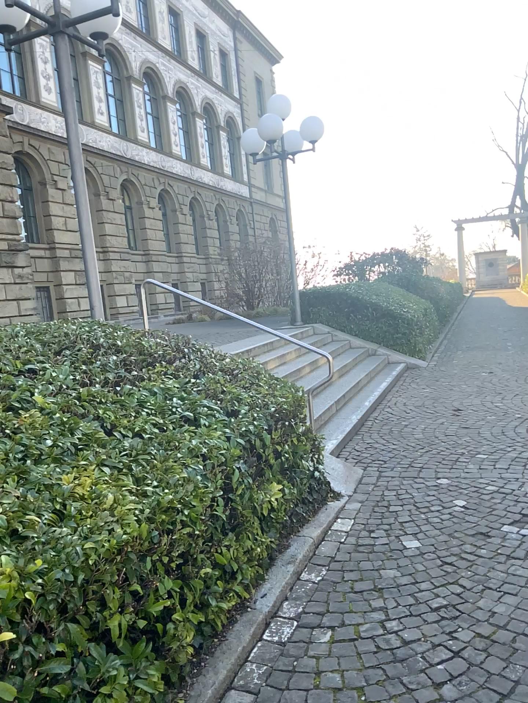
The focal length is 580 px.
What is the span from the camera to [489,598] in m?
2.85

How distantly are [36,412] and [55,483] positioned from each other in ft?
1.65

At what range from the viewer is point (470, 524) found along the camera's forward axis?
372 centimetres

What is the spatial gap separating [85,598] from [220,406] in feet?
5.77

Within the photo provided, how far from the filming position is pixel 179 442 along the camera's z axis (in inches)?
114

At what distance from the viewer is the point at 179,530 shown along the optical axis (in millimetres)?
2428

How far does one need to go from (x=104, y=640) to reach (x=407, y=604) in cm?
155

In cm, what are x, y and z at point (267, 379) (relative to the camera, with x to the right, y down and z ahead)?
(3, 26, 427)

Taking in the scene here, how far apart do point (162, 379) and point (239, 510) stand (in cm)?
96

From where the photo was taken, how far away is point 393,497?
4312 millimetres

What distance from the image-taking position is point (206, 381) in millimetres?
3785

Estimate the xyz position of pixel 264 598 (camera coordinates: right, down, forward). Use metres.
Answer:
(0.01, 1.29, 2.94)

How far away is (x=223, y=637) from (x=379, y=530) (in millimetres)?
1487

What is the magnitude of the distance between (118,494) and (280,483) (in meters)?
1.45

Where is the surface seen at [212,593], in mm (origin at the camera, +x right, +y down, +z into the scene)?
(-227, 1111, 2596)

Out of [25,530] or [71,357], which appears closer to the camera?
[25,530]

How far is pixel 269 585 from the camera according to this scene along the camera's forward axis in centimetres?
307

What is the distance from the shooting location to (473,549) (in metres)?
3.38

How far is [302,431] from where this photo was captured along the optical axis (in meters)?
4.22
